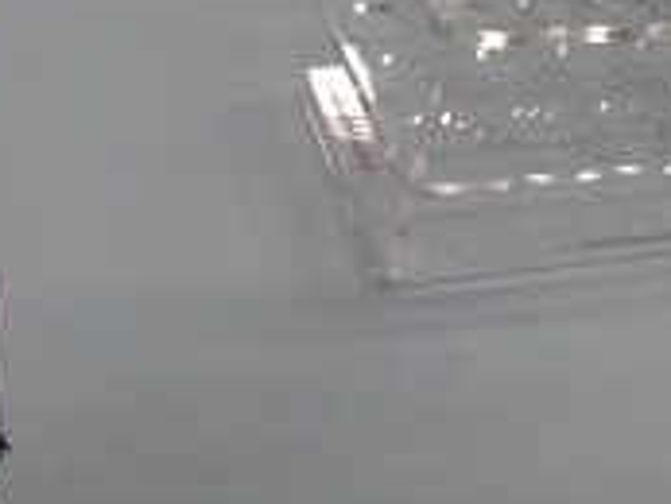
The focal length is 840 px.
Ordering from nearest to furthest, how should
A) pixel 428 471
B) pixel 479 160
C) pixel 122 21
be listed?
pixel 428 471
pixel 479 160
pixel 122 21

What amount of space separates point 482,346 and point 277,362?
49 millimetres

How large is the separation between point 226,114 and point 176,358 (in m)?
0.090

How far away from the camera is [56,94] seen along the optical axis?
243 mm

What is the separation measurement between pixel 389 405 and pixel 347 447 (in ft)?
0.050

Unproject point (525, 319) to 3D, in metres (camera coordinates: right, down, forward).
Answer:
(0.046, 0.017, 0.207)

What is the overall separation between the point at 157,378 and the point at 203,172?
68 millimetres

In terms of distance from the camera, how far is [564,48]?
17.2cm

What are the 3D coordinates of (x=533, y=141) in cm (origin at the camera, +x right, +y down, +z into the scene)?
(4.5, -2.5, 19.7)

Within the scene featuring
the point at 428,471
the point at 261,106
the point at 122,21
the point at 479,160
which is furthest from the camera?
the point at 122,21

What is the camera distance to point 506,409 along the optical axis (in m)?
0.188

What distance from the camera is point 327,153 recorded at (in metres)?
0.240

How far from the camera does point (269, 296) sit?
200mm

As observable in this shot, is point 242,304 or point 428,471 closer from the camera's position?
point 428,471

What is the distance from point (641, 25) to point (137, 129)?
0.133 m

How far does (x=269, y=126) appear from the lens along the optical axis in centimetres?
24.6

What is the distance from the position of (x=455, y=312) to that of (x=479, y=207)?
0.036 m

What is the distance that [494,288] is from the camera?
213 millimetres

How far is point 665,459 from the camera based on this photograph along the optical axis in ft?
0.605

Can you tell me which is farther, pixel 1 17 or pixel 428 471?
pixel 1 17

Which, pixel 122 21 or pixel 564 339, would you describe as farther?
pixel 122 21

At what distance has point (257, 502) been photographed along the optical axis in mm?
163

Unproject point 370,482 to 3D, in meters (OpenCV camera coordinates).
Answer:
(0.007, 0.047, 0.170)
